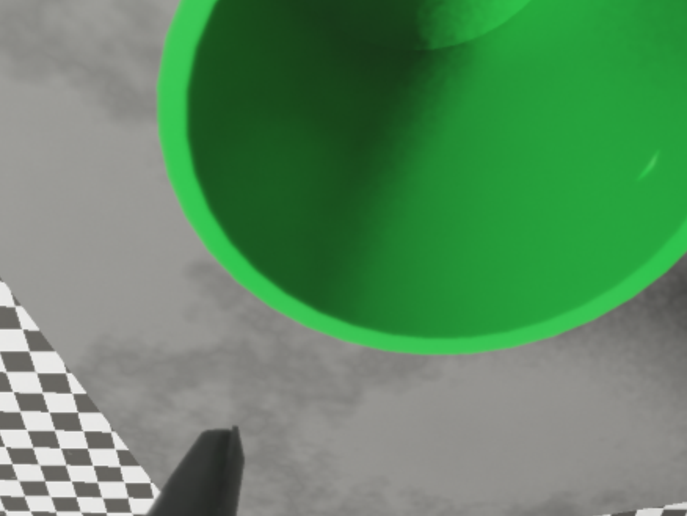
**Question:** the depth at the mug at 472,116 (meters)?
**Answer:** 0.16 meters

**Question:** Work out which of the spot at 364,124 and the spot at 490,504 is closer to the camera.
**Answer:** the spot at 364,124

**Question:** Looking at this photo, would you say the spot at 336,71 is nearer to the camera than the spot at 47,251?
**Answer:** yes

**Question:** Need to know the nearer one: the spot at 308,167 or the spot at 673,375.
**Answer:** the spot at 308,167

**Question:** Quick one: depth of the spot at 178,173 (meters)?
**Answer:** 0.10 meters

